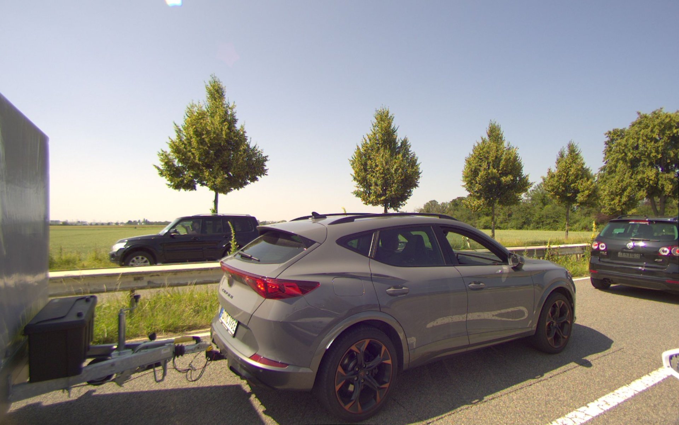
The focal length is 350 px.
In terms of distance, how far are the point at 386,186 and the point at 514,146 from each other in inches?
557

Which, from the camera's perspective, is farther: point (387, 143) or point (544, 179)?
point (544, 179)

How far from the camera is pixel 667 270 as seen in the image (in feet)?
20.8

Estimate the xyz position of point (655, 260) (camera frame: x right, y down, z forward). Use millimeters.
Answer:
(5822, 811, 6472)

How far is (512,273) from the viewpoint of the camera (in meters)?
3.61

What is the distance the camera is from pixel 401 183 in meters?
25.1

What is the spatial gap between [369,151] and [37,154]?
24.7m

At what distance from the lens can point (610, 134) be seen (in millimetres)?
51648

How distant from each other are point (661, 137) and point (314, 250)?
201ft

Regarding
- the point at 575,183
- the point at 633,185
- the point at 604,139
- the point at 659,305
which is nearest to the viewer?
the point at 659,305

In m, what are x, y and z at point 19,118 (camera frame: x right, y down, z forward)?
(-2.09, -0.60, 2.25)

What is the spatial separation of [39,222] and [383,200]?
2321 cm

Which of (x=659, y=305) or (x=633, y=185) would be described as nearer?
(x=659, y=305)

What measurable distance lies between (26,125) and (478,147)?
33348mm

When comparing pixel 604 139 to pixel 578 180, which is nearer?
pixel 578 180

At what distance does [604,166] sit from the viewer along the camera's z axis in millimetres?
52570

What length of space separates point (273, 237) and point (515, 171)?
33123 millimetres

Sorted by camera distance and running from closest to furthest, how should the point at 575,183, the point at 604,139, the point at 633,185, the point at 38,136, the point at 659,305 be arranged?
the point at 38,136 < the point at 659,305 < the point at 575,183 < the point at 633,185 < the point at 604,139

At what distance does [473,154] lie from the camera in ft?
106

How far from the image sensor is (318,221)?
294 cm

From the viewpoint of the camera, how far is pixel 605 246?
7.06m

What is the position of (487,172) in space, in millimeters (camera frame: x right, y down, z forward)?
(12906, -3637, 30892)

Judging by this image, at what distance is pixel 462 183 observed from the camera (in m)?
33.7
